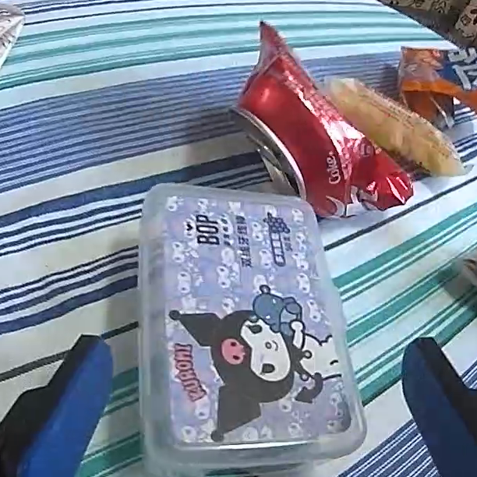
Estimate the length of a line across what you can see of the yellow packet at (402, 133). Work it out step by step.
Actual span ≈ 8.9 cm
Endpoints: (328, 79), (459, 174)
Apparent span = √((459 − 328)² + (174 − 79)²) = 162 px
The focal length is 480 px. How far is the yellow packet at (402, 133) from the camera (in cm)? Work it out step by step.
Depth = focal length × actual span / apparent span = 480 × 8.9 / 162 = 26.4 cm
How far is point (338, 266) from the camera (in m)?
0.194
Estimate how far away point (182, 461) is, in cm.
10.2
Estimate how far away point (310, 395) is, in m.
0.118
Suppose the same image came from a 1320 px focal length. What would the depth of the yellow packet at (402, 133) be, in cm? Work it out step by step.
Depth = focal length × actual span / apparent span = 1320 × 8.9 / 162 = 72.5 cm
